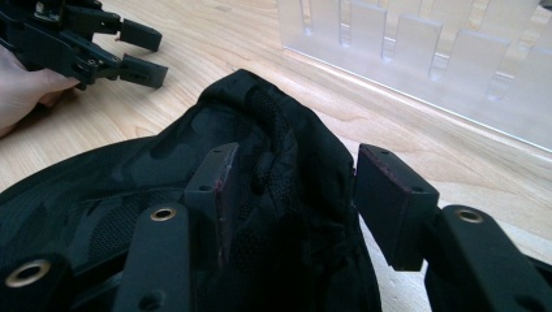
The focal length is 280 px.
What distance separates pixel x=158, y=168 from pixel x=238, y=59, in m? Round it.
About 0.16 m.
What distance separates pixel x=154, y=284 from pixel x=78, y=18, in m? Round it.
About 0.29 m.
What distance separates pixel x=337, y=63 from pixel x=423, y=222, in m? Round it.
About 0.22 m.
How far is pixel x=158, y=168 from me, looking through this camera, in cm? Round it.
It's roughly 19 cm from the lens.
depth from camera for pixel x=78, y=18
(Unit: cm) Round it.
The depth is 25 cm.
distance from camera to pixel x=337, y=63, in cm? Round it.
Roughly 26 cm from the viewpoint.
